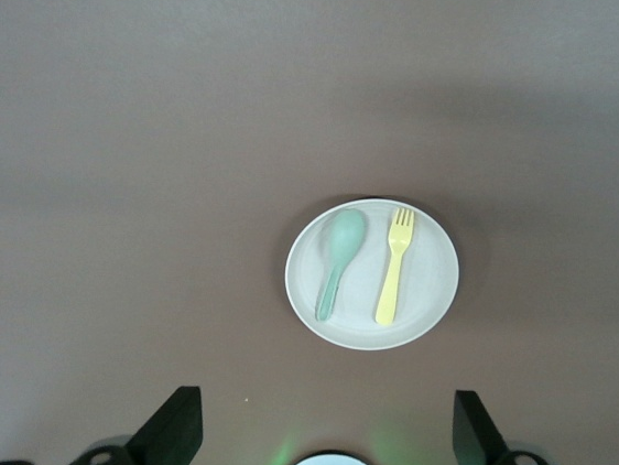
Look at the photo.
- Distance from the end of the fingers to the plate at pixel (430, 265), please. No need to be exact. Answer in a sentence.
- The distance from the fingertips to the plate is 359 millimetres.
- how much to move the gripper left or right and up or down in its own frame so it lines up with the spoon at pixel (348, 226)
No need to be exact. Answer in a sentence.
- To center the spoon at pixel (348, 226) on the tool axis, the gripper moves 2 millimetres right and 64 millimetres up.
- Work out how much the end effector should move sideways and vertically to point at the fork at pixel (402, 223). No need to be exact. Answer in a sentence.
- Pointing the fingers straight at the fork calls for a shift of 62 millimetres right and 67 millimetres up.
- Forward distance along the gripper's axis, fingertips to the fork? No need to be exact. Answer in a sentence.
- The remaining forward travel before the fingers are even with the fork is 320 millimetres.
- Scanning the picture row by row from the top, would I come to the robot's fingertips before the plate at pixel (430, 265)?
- No.
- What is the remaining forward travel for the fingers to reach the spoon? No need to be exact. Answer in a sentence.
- The axial distance from the jaws to the spoon is 305 millimetres.
